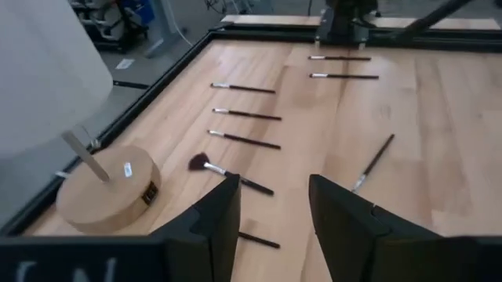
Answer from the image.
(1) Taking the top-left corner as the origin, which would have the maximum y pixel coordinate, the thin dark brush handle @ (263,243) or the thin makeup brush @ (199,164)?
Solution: The thin dark brush handle.
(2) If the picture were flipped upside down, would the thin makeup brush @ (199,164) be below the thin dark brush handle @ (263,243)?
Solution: Yes.
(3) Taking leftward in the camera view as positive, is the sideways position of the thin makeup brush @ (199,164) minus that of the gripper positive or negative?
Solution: Positive.
